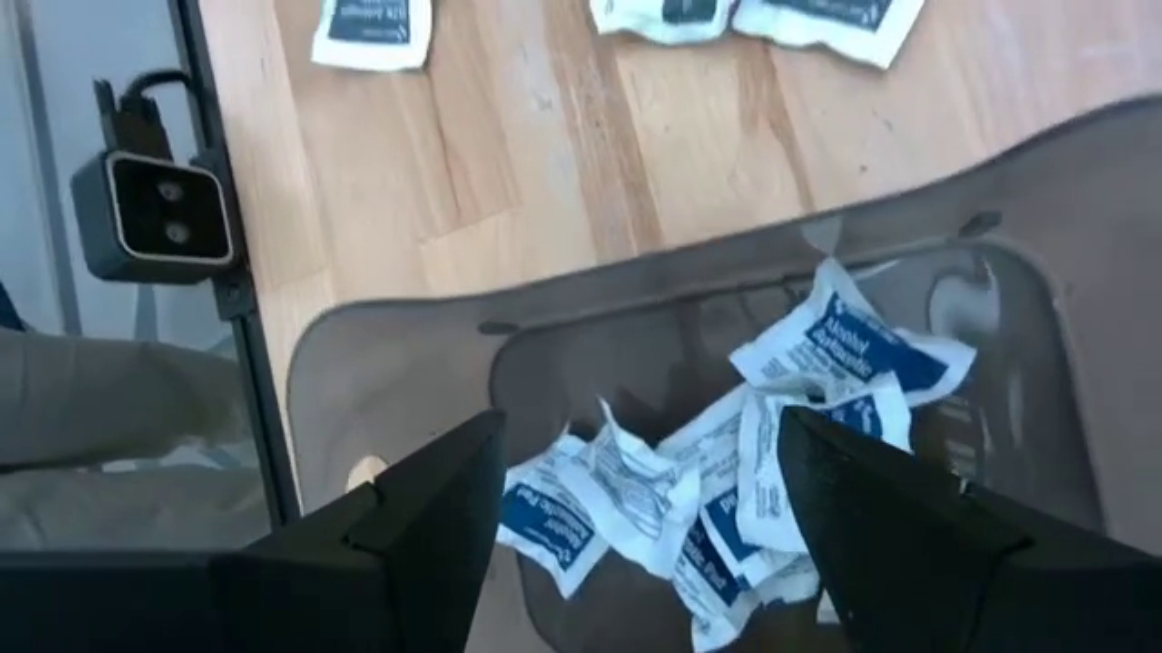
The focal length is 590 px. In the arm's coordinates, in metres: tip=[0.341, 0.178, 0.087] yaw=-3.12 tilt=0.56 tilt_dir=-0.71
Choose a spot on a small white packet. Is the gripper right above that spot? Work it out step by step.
Small white packet: pixel (636, 488)
Going straight down, the gripper lands at: (723, 393)
Gap right in the picture ≈ -0.021 m
Gap up in the picture ≈ -0.027 m
Picture right, in the arm's axes = (cos(yaw), sin(yaw)) = (cos(-3.12), sin(-3.12)) = (-1.000, -0.022)
Picture up, in the arm's axes = (-sin(yaw), cos(yaw)) = (0.022, -1.000)
Move = gap right × picture right + gap up × picture up = -0.021 × (-1.000, -0.022) + (-0.027) × (0.022, -1.000) = (0.020, 0.027) m
New position = tip + move = (0.341, 0.178) + (0.020, 0.027) = (0.361, 0.205) m
Distance to move = √(0.020² + 0.027²) = 0.034 m
Lined up (within 0.02 m)? 0.034 ≥ 0.02, so no
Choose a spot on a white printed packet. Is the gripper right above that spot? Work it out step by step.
White printed packet: pixel (861, 28)
Going straight down, the gripper lands at: (723, 393)
Gap right in the picture ≈ 0.038 m
Gap up in the picture ≈ 0.107 m
Picture right, in the arm's axes = (cos(yaw), sin(yaw)) = (cos(-3.12), sin(-3.12)) = (-1.000, -0.022)
Picture up, in the arm's axes = (-sin(yaw), cos(yaw)) = (0.022, -1.000)
Move = gap right × picture right + gap up × picture up = 0.038 × (-1.000, -0.022) + 0.107 × (0.022, -1.000) = (-0.036, -0.108) m
New position = tip + move = (0.341, 0.178) + (-0.036, -0.108) = (0.305, 0.070) m
Distance to move = √((-0.036)² + (-0.108)²) = 0.114 m
Lined up (within 0.02 m)? 0.114 ≥ 0.02, so no
